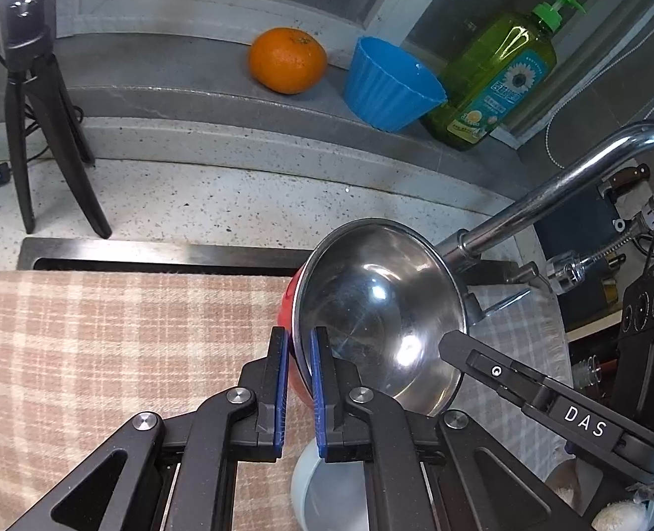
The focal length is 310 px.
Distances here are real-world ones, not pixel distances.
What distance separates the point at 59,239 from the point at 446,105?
0.443m

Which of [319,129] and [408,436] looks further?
[319,129]

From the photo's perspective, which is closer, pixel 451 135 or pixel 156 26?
pixel 156 26

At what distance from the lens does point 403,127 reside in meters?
0.311

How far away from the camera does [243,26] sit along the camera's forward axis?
0.257m

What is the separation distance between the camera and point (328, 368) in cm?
9.8

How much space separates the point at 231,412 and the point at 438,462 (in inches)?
2.27

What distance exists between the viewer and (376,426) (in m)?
0.070

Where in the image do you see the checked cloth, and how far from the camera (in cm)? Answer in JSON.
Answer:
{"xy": [57, 349], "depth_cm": 14.5}

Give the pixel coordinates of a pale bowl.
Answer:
(329, 508)

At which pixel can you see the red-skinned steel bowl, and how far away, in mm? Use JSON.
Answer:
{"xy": [379, 314], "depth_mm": 181}

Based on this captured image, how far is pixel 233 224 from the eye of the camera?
0.927 feet

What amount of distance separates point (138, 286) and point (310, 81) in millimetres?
230

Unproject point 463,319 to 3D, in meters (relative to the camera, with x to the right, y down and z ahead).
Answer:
(0.081, 0.032, 0.167)

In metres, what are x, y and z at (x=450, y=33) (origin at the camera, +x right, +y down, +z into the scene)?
(0.178, -0.311, 0.303)

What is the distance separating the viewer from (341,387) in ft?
0.296

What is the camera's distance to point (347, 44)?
306 millimetres

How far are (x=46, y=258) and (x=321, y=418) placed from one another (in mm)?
267

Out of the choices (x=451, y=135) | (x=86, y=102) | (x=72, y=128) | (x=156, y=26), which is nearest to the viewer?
(x=72, y=128)

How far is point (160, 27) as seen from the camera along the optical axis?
8.80 inches
